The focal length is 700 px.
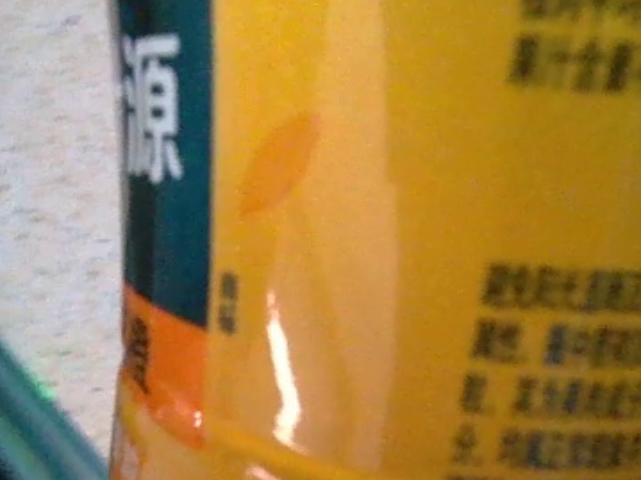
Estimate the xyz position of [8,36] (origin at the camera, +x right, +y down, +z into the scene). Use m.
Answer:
(-0.127, -0.082, 0.290)

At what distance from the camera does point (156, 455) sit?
0.058 metres

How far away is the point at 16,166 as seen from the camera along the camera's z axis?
11.42 inches

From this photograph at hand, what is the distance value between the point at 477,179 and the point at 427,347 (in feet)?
0.040

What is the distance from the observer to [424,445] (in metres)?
0.050

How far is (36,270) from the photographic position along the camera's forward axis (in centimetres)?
28.5

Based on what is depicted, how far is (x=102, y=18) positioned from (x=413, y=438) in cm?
24.3

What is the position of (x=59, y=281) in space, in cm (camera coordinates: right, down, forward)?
(-10.3, 1.6, 27.6)

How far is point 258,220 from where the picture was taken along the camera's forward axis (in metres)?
0.053

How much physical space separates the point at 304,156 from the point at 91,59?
23.4cm

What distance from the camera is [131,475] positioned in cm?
6.1

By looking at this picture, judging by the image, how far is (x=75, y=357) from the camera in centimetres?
27.3

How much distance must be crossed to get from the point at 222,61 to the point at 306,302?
0.019 meters

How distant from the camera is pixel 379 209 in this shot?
49 millimetres

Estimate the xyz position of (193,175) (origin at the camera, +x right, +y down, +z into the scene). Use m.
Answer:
(-0.010, -0.005, 0.055)

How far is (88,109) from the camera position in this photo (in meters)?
0.263
